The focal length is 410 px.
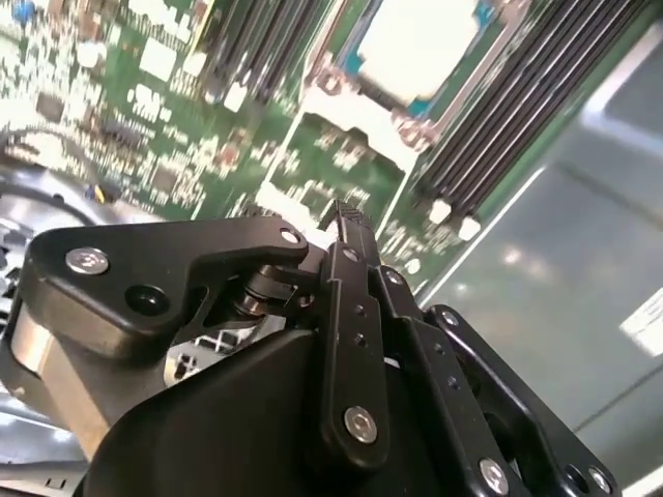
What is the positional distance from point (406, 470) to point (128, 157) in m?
0.195

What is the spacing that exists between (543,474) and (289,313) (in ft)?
0.224

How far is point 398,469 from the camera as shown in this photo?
0.067 m

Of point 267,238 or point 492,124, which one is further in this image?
point 492,124

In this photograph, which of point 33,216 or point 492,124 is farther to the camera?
point 33,216

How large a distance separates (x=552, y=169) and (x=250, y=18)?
6.32 inches

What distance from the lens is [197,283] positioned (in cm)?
8.9

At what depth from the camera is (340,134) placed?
204mm

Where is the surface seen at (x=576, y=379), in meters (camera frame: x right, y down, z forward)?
(0.089, 0.048, 0.147)

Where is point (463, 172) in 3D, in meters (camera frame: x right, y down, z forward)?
(0.069, -0.039, 0.213)

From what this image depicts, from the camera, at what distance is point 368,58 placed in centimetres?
18.0

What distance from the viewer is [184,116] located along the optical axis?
19.5 centimetres

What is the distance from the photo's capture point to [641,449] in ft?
0.393

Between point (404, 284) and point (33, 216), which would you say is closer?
point (404, 284)

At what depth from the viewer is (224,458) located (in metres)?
0.056

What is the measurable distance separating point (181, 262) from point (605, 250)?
0.158 meters

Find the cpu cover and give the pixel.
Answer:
(365,92)

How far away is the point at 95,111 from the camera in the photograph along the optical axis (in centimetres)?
19.1
